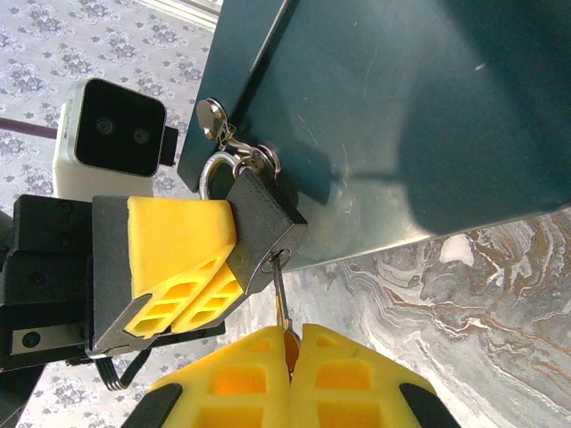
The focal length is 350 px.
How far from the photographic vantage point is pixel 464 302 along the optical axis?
16.4cm

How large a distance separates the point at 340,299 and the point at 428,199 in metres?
0.210

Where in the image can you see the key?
[281,299]

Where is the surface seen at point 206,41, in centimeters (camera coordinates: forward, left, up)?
(71.9, 16.7, 36.0)

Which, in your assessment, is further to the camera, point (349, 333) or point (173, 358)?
point (173, 358)

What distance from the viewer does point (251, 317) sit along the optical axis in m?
0.475

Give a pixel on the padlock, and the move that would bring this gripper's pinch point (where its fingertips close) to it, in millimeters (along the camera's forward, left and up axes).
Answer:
[259,224], offset (13, 9, 32)

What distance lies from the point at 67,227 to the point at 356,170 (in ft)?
0.414

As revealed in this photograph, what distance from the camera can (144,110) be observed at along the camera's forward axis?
0.595ft

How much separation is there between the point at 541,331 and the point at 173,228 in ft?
0.459

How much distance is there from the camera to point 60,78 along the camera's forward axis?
627mm

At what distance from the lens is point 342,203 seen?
0.096 meters

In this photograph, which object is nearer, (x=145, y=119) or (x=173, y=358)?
(x=145, y=119)

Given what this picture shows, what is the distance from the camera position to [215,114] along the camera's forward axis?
0.389 feet

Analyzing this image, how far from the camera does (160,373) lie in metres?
0.645

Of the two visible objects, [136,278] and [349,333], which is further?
[349,333]

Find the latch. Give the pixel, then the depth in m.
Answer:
(241, 160), 0.114 m

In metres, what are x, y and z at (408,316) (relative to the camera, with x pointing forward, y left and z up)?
(0.197, -0.069, -0.058)

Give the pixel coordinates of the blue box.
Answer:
(401, 116)

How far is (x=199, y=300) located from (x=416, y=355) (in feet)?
0.404

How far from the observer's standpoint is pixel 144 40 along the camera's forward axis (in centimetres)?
67.9
